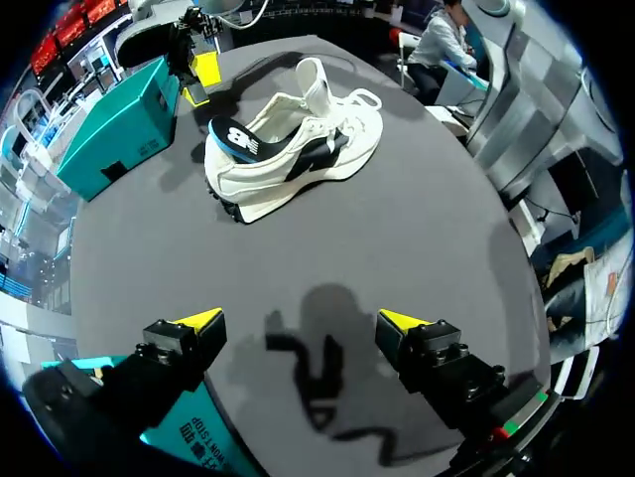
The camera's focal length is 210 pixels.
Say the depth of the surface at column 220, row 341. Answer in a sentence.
The photo places the surface at column 220, row 341 at a depth of 0.093m.
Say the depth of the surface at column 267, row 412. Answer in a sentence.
The photo places the surface at column 267, row 412 at a depth of 0.188m.
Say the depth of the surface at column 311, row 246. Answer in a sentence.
The photo places the surface at column 311, row 246 at a depth of 0.269m.
